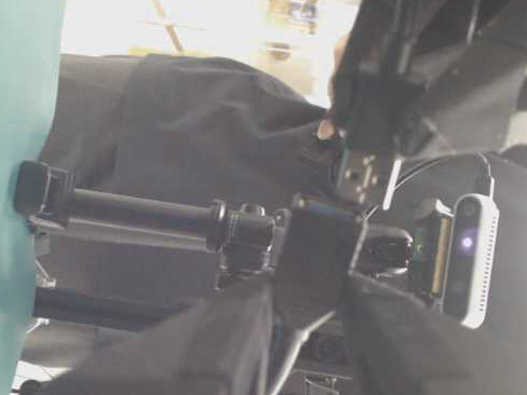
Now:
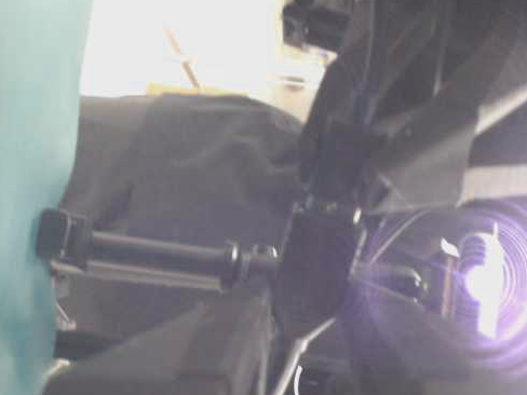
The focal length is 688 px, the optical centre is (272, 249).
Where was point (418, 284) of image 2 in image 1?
[410, 245]
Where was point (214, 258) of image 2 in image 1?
[200, 215]
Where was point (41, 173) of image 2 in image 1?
[20, 124]
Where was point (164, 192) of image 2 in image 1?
[149, 154]
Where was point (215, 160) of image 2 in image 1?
[202, 122]
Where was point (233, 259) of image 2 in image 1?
[220, 217]
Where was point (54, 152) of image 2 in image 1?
[34, 103]
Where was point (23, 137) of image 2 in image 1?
[1, 85]
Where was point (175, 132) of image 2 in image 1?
[161, 92]
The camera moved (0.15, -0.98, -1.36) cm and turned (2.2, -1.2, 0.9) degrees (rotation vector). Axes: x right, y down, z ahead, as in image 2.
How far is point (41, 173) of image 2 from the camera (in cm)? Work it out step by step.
Same point in image 1: (20, 124)
Lens distortion: small
With the camera's turn undone = (20, 124) rotated by (-2.2, 1.2, -0.9) degrees = (36, 156)
Shift in y = 156 − 173 = -17 px
Pixels from centre = 156 − 249 = -93 px
Depth = (focal length × move down − pixels from centre × move ahead) ÷ shift = (688 × (-0.98) − (-93) × (-1.36)) ÷ (-17) = (-674.24 − 126.48) ÷ (-17) = -800.72 ÷ (-17) = 47.1 cm
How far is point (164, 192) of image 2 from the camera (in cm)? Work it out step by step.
Same point in image 1: (149, 154)
Lens distortion: small
With the camera's turn undone = (149, 154) rotated by (-2.2, 1.2, -0.9) degrees = (163, 183)
Shift in y = 183 − 192 = -9 px, too small to triangulate
Depth by eye ≈ 83.2 cm
